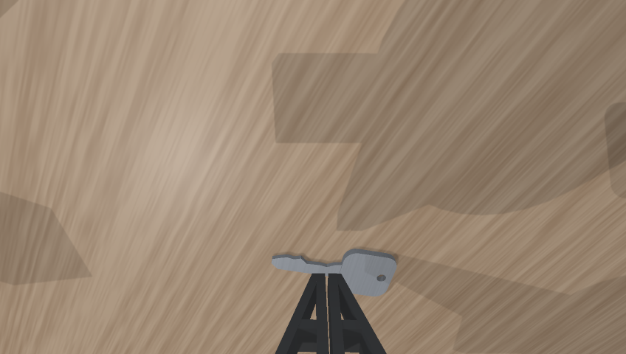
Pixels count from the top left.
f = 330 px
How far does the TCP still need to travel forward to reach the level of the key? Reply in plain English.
0.8 inches in the pointing direction.
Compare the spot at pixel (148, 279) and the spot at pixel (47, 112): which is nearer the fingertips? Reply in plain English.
Closest is the spot at pixel (148, 279).
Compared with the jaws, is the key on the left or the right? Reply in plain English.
Right, no doubt.
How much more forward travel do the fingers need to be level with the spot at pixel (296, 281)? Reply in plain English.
0.9 inches in the pointing direction.
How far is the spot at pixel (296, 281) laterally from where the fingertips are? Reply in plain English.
Close to 0.5 inches left.
